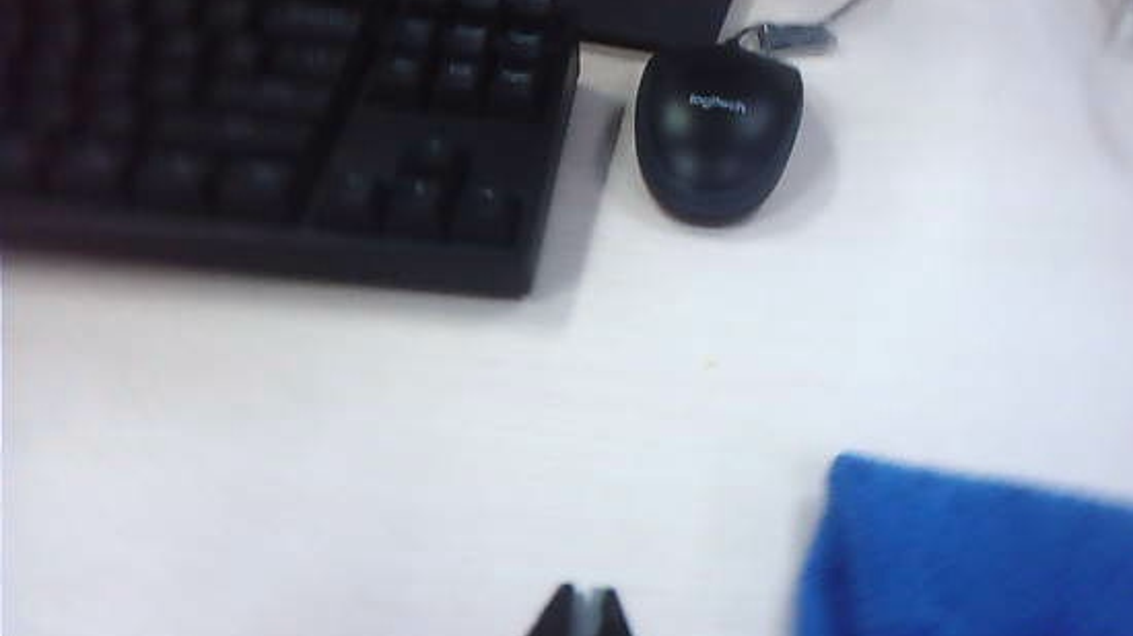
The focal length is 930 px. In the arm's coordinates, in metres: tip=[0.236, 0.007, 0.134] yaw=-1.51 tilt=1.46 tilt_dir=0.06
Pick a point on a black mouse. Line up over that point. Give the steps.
Black mouse: at (719, 132)
Where the gripper would land: below the image
Gap right in the image ≈ 0.024 m
Gap up in the image ≈ 0.227 m
Image right, in the arm's axes = (cos(yaw), sin(yaw)) = (cos(-1.51), sin(-1.51)) = (0.061, -0.998)
Image up, in the arm's axes = (-sin(yaw), cos(yaw)) = (0.998, 0.061)
Move = gap right × image right + gap up × image up = 0.024 × (0.061, -0.998) + 0.227 × (0.998, 0.061) = (0.228, -0.010) m
New position = tip + move = (0.236, 0.007) + (0.228, -0.010) = (0.464, -0.003) m
Distance to move = √(0.228² + (-0.010)²) = 0.228 m
Lined up before moving (within 0.02 m)? 0.228 ≥ 0.02, so no
